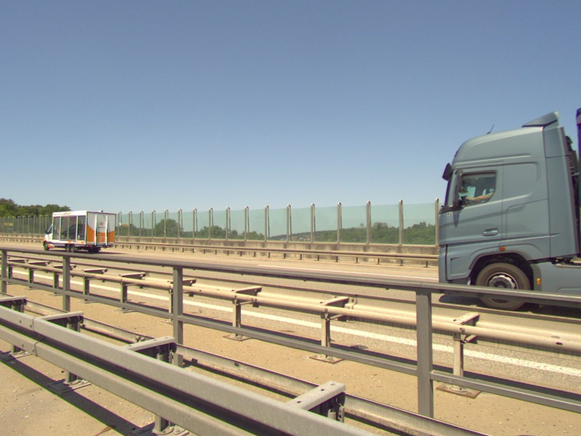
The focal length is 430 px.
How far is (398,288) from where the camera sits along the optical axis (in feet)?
43.7

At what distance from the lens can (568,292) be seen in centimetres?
878

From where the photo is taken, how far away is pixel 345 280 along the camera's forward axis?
15.5 metres

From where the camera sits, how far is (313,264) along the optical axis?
25612mm

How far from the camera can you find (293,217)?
29.6 meters

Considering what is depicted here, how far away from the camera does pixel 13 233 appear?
6066cm

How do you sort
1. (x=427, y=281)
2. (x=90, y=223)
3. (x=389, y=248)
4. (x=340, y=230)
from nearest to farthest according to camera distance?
1. (x=427, y=281)
2. (x=389, y=248)
3. (x=340, y=230)
4. (x=90, y=223)

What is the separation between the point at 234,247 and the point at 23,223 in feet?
141

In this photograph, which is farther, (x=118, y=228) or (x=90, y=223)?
(x=90, y=223)

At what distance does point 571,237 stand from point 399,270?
1371cm

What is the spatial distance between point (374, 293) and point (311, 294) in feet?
5.87

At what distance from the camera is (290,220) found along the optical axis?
29265 millimetres

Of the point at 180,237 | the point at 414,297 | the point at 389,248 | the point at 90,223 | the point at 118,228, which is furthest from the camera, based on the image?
the point at 180,237

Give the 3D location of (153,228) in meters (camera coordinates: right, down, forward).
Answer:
(-12.73, 0.99, 38.83)

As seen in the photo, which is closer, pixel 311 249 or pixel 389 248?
pixel 389 248

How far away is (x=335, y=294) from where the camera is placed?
1124 centimetres

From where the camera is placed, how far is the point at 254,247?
101ft

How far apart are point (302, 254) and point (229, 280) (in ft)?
42.2

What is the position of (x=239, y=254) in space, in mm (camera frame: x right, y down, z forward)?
(-3831, 2634, 31807)

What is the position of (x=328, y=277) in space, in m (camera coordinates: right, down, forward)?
(1.42, 2.23, 16.55)

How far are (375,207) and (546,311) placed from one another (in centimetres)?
1637

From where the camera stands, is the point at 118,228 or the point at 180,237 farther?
the point at 180,237

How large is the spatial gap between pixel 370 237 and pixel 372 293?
1387 cm
